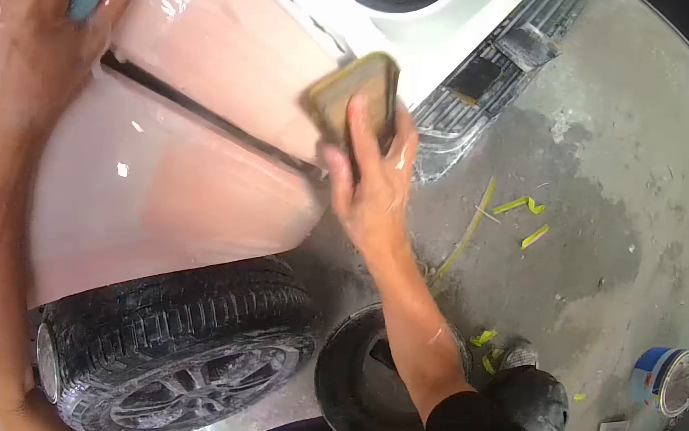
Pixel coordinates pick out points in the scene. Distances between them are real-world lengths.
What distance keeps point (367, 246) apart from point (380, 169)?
0.271 feet

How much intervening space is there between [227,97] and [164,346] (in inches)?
14.36

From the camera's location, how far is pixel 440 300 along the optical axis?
0.800m

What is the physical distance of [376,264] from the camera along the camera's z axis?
0.326 meters

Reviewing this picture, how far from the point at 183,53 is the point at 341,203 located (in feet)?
0.666

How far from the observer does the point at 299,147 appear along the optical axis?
0.989 feet

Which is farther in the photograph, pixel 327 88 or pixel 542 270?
pixel 542 270

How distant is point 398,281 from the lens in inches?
13.04

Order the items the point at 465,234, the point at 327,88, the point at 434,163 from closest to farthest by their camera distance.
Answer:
the point at 327,88 → the point at 434,163 → the point at 465,234

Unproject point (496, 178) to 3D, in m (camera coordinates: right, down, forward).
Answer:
(0.461, -0.107, 0.845)

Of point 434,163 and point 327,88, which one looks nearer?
point 327,88

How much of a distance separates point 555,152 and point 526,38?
1.352ft

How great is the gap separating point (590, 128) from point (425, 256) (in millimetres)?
695

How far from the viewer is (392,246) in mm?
322

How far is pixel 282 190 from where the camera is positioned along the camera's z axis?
0.330m

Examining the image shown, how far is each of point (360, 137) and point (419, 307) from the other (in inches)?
8.06

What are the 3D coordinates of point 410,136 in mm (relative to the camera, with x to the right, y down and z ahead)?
(64, -76, 285)

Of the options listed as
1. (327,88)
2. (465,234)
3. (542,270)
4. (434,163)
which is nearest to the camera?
(327,88)

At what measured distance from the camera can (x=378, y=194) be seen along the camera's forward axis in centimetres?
28.1

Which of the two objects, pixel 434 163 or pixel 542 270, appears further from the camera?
pixel 542 270

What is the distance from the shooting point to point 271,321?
499mm

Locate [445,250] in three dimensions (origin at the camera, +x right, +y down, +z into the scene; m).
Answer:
(0.290, 0.101, 0.843)

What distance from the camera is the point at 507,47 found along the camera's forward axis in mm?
508
